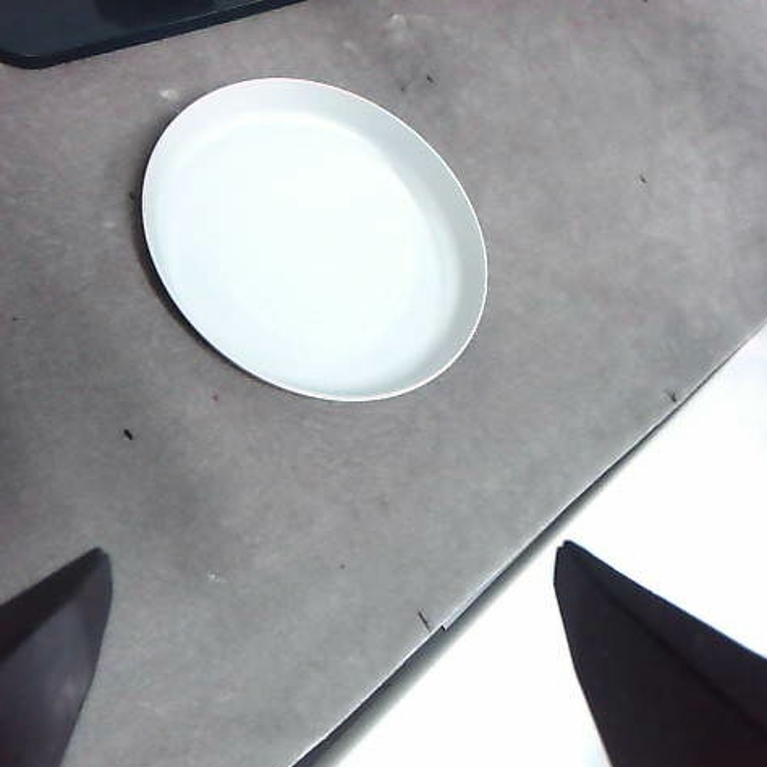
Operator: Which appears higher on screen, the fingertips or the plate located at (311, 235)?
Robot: In the photo, the plate located at (311, 235) appears higher than the fingertips.
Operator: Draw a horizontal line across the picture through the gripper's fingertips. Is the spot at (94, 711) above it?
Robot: Nope.
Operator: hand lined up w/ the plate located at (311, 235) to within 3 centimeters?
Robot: yep
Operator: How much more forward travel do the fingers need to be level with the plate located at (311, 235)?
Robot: 291 millimeters ahead.
